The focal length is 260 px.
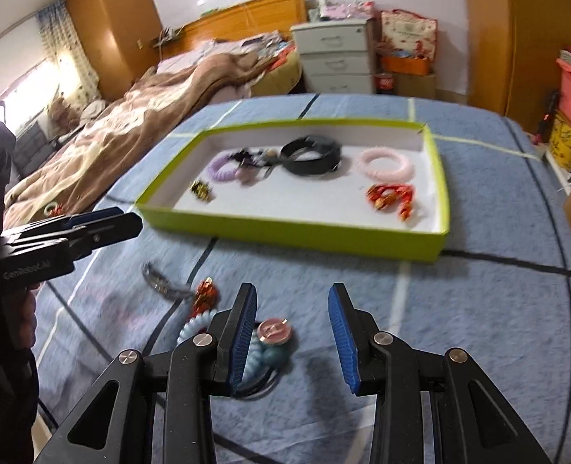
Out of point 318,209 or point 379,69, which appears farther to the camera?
point 379,69

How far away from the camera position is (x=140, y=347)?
158 mm

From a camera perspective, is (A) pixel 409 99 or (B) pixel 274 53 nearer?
(A) pixel 409 99

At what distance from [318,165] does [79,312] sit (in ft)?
0.955

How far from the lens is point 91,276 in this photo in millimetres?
224

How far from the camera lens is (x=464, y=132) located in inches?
9.56

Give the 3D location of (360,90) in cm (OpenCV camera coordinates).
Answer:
(40.1, -76.4, 118.0)

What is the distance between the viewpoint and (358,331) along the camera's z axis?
0.083m

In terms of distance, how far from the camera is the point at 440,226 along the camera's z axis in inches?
5.83

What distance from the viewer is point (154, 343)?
160 millimetres

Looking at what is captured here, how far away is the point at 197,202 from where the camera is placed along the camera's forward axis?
257mm

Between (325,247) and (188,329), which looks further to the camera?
(325,247)

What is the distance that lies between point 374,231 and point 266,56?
1.464m

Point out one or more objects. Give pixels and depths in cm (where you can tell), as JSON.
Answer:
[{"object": "silver hair clip", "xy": [160, 281], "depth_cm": 19.4}, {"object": "red knot charm", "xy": [206, 295], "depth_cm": 17.2}, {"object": "round pink charm", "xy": [275, 332], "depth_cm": 14.5}, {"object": "pale blue spiral hair tie", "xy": [193, 328]}]

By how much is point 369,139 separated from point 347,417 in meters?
0.252

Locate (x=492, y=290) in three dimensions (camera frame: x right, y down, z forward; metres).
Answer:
(0.141, 0.041, 0.128)

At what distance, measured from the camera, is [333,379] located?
12.6cm

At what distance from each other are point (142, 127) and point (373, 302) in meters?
0.840
